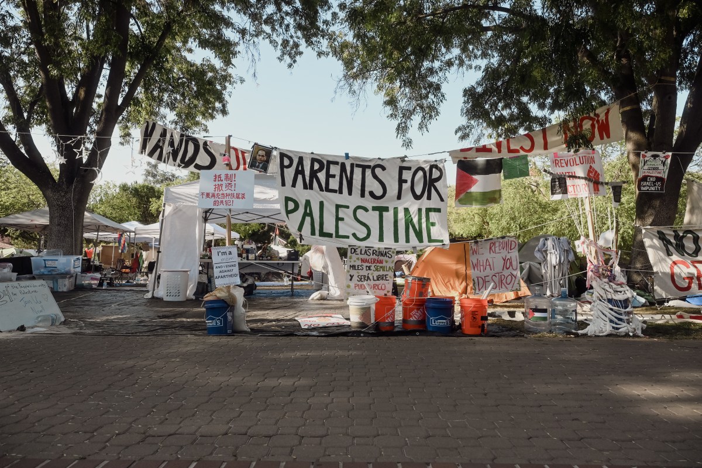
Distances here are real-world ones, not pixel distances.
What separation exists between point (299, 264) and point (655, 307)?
9316mm

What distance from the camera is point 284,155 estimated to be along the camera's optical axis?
902cm

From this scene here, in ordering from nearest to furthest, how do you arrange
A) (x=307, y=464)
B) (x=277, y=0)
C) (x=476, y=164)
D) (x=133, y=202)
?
1. (x=307, y=464)
2. (x=476, y=164)
3. (x=277, y=0)
4. (x=133, y=202)

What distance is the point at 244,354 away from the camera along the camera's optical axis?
680cm

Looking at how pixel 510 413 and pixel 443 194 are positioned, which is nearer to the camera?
pixel 510 413

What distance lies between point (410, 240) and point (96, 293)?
35.7ft

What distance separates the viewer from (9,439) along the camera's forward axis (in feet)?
12.0

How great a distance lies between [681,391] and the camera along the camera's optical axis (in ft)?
16.5

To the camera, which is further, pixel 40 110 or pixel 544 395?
pixel 40 110

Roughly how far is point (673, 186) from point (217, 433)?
11354 mm

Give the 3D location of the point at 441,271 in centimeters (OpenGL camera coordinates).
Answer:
(239, -98, -1315)

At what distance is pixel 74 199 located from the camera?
1526 centimetres

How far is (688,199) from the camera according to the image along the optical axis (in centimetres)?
1175

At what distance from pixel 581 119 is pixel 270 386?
8.74 meters

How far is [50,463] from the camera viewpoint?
3.26m

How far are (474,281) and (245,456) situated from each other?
27.5ft

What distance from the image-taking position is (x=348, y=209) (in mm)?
9133

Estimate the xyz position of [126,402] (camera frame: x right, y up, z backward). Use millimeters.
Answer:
(-2078, -1558, -4598)

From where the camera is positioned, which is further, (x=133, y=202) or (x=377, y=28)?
(x=133, y=202)

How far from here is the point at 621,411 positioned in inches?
173

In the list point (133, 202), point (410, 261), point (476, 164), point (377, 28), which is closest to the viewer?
point (476, 164)

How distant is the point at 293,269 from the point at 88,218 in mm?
9454

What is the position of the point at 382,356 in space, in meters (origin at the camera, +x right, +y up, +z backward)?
(0.42, -1.66, -6.73)
